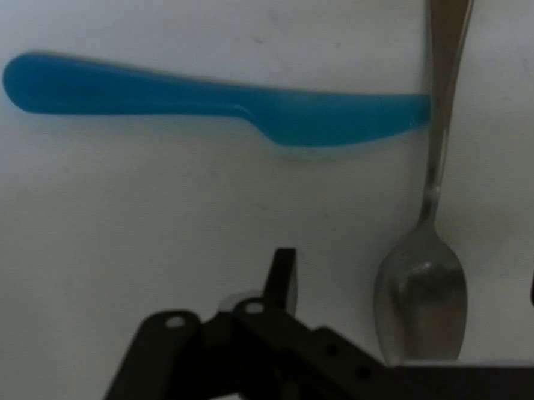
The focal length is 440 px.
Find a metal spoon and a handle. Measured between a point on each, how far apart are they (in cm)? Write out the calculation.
Metal spoon: pixel (421, 302), depth ≈ 19.3 cm
Handle: pixel (55, 84), depth ≈ 17.1 cm
Gap in the image plane ≈ 17.1 cm
Depth gap = 19.3 − 17.1 = 2.2 cm
Distance = √(gap in the image plane² + depth gap²) = √(17.1² + 2.2²) = 17.2 cm
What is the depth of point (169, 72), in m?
0.180
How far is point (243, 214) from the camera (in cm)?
18.8
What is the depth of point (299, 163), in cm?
18.8
